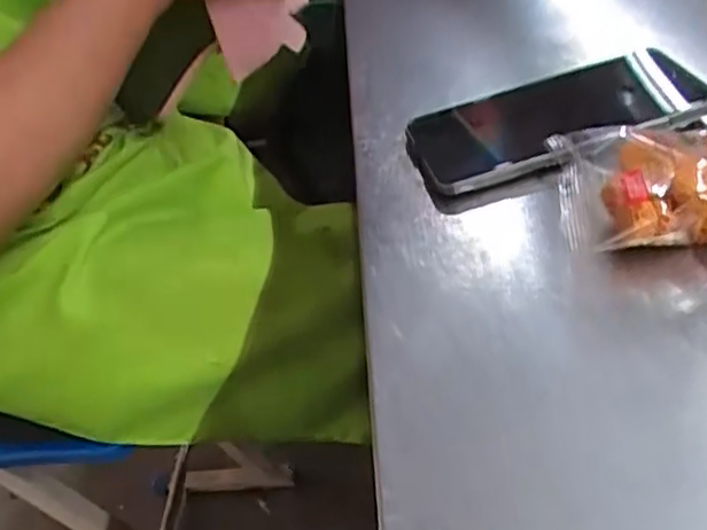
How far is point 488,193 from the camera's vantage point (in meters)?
0.39

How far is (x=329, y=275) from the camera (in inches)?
21.73

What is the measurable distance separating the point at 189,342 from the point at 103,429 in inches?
3.97

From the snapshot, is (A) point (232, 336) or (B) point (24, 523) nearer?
(A) point (232, 336)

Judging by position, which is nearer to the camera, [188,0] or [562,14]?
[188,0]

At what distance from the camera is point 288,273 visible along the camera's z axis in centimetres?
57.3

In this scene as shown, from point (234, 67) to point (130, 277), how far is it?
0.752 feet

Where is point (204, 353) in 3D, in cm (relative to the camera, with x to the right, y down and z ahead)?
(-10.9, 6.6, 54.5)

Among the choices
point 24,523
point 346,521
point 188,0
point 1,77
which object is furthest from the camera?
point 24,523

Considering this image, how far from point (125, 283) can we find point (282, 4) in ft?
0.83

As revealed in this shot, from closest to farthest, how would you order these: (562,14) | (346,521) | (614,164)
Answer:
(614,164) → (562,14) → (346,521)

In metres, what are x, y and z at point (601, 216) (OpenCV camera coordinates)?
(0.119, -0.023, 0.347)

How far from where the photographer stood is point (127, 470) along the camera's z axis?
1222mm

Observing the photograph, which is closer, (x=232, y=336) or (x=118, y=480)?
(x=232, y=336)

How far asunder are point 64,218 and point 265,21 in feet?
0.75

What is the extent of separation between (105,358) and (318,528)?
0.70 m

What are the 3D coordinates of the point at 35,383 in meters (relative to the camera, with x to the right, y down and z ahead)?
(-0.228, 0.085, 0.536)

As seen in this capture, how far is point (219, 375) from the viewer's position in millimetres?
554

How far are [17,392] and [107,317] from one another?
0.265ft

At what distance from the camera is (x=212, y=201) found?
2.088ft

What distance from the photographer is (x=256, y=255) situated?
575 mm

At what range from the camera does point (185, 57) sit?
0.67 metres

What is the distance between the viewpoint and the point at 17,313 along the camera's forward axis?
1.743 feet
